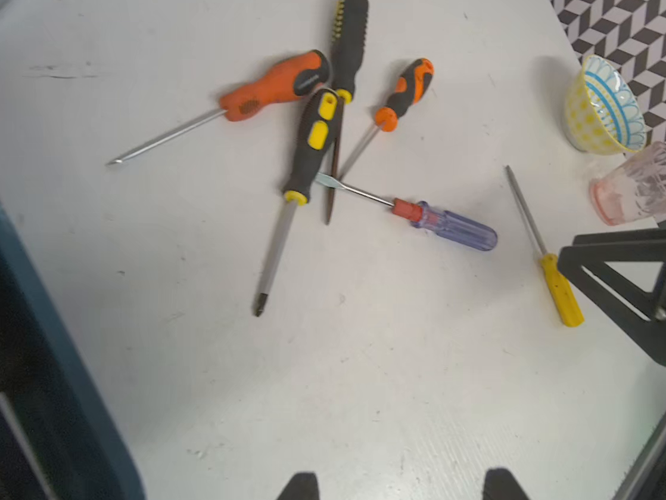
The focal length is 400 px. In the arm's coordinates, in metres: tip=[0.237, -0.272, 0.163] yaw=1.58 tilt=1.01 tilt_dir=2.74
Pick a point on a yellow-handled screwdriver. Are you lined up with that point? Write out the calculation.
Yellow-handled screwdriver: pixel (537, 243)
Spot straight below the gripper: (232, 458)
Error right in the picture ≈ 0.272 m
Error up in the picture ≈ 0.177 m
Picture right, in the arm's axes = (cos(yaw), sin(yaw)) = (cos(1.58), sin(1.58)) = (-0.009, 1.000)
Picture up, in the arm's axes = (-sin(yaw), cos(yaw)) = (-1.000, -0.009)
Move = error right × picture right + error up × picture up = 0.272 × (-0.009, 1.000) + 0.177 × (-1.000, -0.009) = (-0.179, 0.270) m
New position = tip + move = (0.237, -0.272) + (-0.179, 0.270) = (0.058, -0.002) m
Length of the move = √((-0.179)² + 0.270²) = 0.324 m
Lined up (within 0.02 m)? 0.324 ≥ 0.02, so no
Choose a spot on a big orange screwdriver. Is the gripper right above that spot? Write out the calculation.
Big orange screwdriver: pixel (298, 74)
Spot straight below the gripper: (232, 458)
Error right in the picture ≈ 0.007 m
Error up in the picture ≈ 0.226 m
Picture right, in the arm's axes = (cos(yaw), sin(yaw)) = (cos(1.58), sin(1.58)) = (-0.009, 1.000)
Picture up, in the arm's axes = (-sin(yaw), cos(yaw)) = (-1.000, -0.009)
Move = error right × picture right + error up × picture up = 0.007 × (-0.009, 1.000) + 0.226 × (-1.000, -0.009) = (-0.226, 0.005) m
New position = tip + move = (0.237, -0.272) + (-0.226, 0.005) = (0.011, -0.267) m
Length of the move = √((-0.226)² + 0.005²) = 0.226 m
Lined up (within 0.02 m)? 0.226 ≥ 0.02, so no
